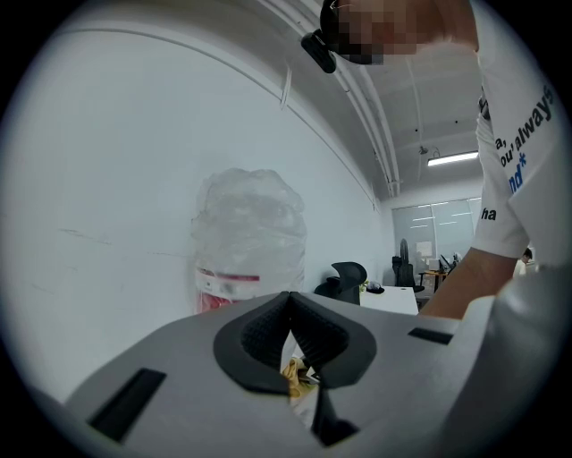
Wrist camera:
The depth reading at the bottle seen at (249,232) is 0.20m.
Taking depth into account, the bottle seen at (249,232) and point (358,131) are 2.48m apart.
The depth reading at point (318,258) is 0.79m.
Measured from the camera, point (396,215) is 3.14m away.
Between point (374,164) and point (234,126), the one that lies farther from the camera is point (374,164).
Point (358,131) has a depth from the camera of 1.73m.
